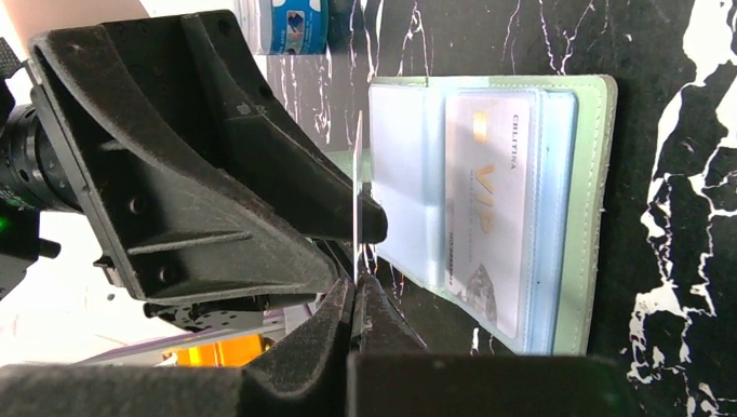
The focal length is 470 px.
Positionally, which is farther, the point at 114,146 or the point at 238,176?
the point at 238,176

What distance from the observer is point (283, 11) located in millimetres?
347

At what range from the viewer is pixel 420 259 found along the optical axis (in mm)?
227

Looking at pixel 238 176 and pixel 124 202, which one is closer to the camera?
pixel 124 202

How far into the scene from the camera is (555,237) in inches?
5.76

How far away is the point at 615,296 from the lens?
0.137m

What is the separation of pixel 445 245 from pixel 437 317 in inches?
2.21

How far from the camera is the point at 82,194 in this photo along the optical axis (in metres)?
0.181

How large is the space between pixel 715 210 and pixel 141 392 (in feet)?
0.407

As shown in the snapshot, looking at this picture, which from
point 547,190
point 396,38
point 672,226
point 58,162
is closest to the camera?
point 672,226

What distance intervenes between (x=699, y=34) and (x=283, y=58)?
18.31 inches

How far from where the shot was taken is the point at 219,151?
0.207 m

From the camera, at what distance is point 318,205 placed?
0.195 metres

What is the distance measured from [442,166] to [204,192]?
0.100 meters

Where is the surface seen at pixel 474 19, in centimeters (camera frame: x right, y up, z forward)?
(4.2, 7.5, 18.9)

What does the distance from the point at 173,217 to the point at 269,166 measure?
1.72 inches

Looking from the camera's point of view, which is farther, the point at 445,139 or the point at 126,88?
the point at 445,139

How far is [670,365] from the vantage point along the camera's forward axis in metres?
0.122

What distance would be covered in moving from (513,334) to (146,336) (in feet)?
1.103

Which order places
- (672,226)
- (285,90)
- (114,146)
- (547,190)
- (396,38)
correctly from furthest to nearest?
(285,90), (396,38), (114,146), (547,190), (672,226)

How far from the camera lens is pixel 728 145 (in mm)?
104

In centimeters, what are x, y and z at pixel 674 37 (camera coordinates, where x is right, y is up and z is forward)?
(7.5, 4.2, 11.3)

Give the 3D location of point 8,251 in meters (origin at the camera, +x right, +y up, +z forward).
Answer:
(-0.185, -0.022, 0.242)
